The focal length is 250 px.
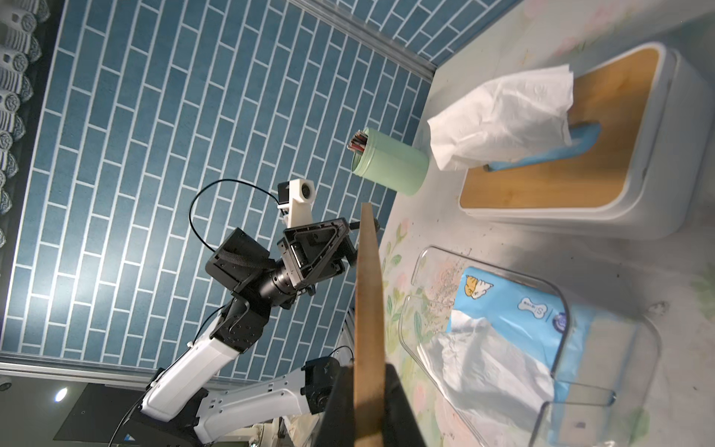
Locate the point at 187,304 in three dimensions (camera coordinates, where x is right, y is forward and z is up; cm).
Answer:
(-47.4, 68.6, -18.6)

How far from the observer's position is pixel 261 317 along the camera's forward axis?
1.244ft

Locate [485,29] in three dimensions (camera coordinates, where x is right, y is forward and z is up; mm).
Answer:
(267, 540, 405)

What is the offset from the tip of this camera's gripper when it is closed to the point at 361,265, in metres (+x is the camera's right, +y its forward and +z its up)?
(0.000, -0.010, 0.040)

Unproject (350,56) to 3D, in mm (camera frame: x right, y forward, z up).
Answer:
(-29, 693, 449)

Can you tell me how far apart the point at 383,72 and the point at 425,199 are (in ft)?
1.33

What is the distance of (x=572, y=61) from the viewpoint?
0.32 meters

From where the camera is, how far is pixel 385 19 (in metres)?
0.64

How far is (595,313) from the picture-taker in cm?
17.8

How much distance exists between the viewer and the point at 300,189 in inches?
12.91

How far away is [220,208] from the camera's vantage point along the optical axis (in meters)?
0.67

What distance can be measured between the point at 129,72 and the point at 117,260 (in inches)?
16.35

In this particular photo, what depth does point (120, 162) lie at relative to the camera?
0.59m

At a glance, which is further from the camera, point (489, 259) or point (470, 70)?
point (470, 70)

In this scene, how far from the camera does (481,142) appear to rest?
0.24 meters

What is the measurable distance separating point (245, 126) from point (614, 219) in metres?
0.72

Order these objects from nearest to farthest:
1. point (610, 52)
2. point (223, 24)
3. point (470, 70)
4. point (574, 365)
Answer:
point (574, 365), point (610, 52), point (470, 70), point (223, 24)

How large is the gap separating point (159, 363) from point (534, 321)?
89.8cm

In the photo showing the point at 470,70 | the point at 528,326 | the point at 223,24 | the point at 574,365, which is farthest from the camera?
the point at 223,24

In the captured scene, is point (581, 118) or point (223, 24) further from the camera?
point (223, 24)

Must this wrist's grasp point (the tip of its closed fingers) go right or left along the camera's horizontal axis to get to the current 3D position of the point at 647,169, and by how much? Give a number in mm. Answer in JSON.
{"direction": "right", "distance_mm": 195}

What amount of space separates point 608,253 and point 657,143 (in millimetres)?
97

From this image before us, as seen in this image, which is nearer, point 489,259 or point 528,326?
point 528,326

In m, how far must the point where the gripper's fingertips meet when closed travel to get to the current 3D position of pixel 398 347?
0.44

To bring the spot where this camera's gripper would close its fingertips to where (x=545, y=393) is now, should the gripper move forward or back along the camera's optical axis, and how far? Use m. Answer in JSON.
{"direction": "forward", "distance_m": 0.088}

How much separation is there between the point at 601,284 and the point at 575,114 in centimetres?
14.4

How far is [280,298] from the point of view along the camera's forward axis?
373 mm
